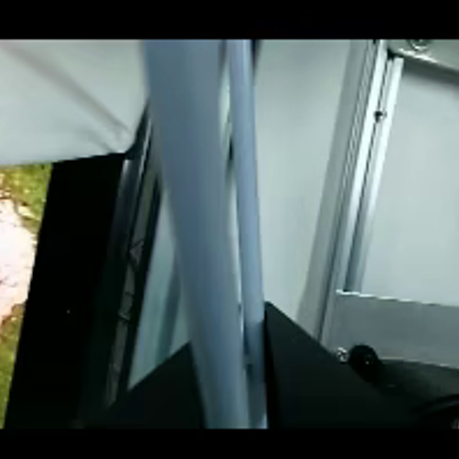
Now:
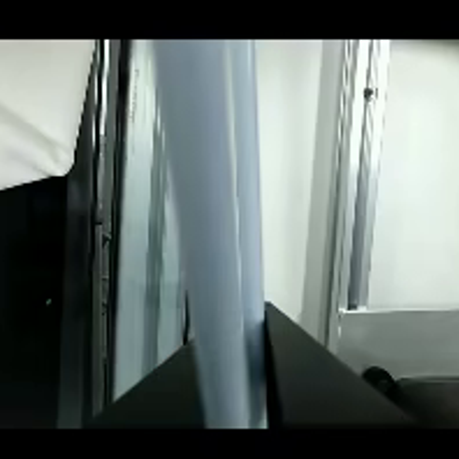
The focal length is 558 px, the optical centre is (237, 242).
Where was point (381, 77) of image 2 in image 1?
[390, 103]
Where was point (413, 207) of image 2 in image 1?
[409, 215]
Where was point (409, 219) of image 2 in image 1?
[405, 224]
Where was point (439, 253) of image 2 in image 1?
[429, 258]
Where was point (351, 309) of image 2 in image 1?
[346, 291]
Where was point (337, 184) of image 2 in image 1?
[345, 186]
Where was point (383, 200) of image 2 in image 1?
[384, 205]
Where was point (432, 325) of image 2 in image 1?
[416, 316]
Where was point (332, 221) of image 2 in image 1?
[338, 217]
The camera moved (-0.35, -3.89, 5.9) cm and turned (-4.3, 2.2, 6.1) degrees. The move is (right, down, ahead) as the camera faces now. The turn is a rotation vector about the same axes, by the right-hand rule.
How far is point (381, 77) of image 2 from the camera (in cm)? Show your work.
Same point in image 1: (390, 103)
Lens distortion: small
Without the rotation = (390, 103) rotated by (4.3, -2.2, -6.1) degrees = (352, 44)
Disparity in y = 44 − 77 = -33 px
Pixels from centre = 44 − 242 = -198 px
Depth = (focal length × move down − pixels from centre × move ahead) / disparity = (558 × (-3.89) − (-198) × 5.9) / (-33) = (-2170.62 − (-1168.2)) / (-33) = -1002.42 / (-33) = 30.4 cm
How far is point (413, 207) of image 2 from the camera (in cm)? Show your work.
Same point in image 1: (409, 215)
Lens distortion: small
Without the rotation = (409, 215) rotated by (4.3, -2.2, -6.1) degrees = (381, 156)
Disparity in y = 156 − 207 = -51 px
Pixels from centre = 156 − 242 = -86 px
Depth = (focal length × move down − pixels from centre × move ahead) / disparity = (558 × (-3.89) − (-86) × 5.9) / (-51) = (-2170.62 − (-507.4)) / (-51) = -1663.22 / (-51) = 32.6 cm
